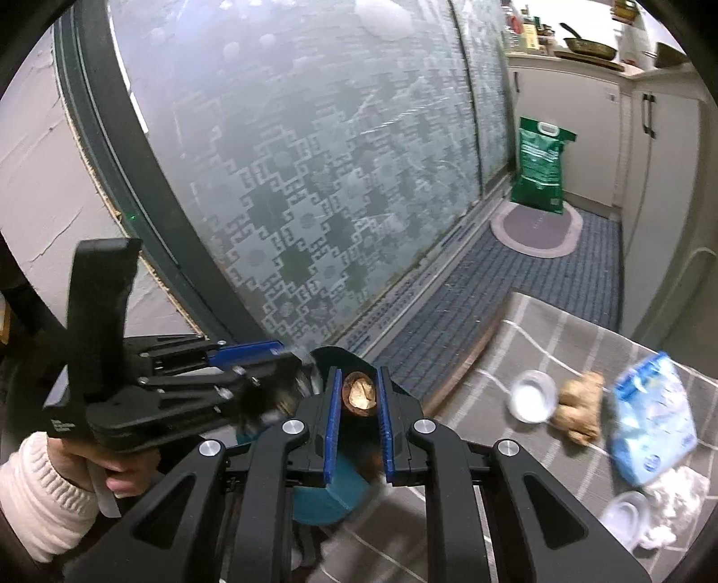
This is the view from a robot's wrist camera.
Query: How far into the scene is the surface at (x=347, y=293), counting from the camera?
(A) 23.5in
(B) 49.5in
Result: A
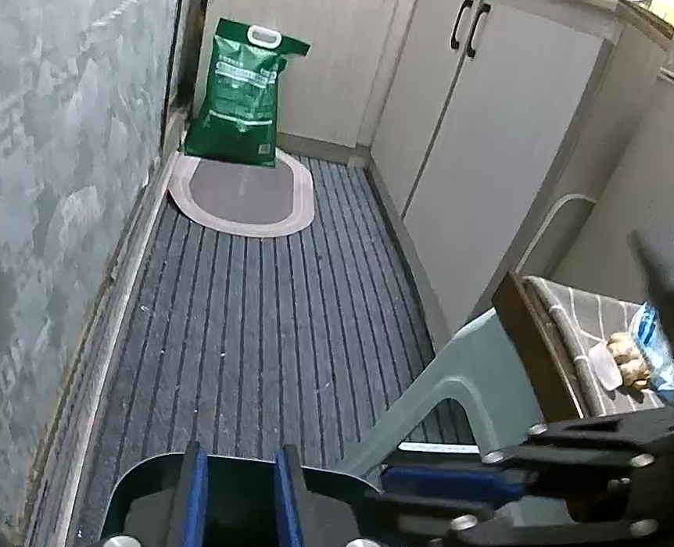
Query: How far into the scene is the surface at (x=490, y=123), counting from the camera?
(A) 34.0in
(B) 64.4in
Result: A
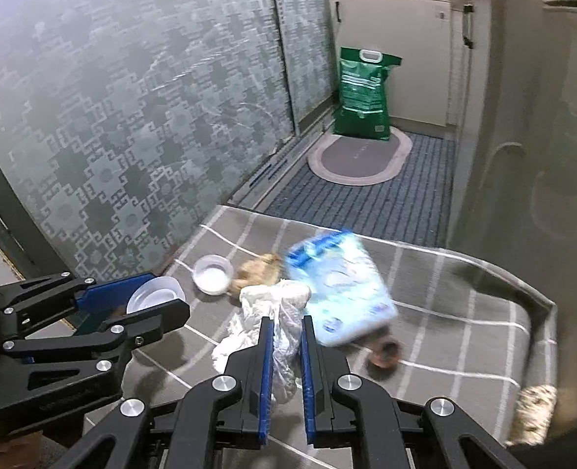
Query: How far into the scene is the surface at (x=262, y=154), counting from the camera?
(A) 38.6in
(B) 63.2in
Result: A
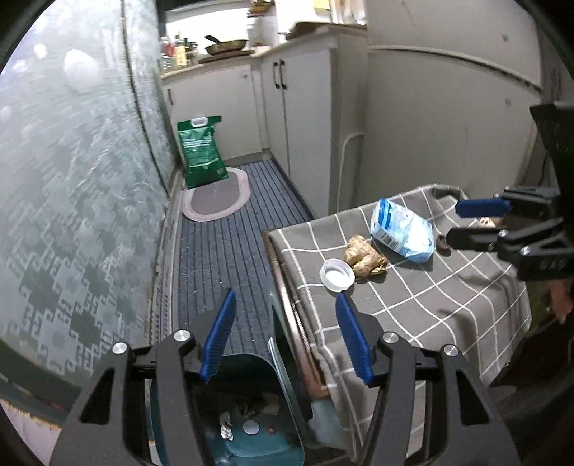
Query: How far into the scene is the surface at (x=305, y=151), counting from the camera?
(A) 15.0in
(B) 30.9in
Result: B
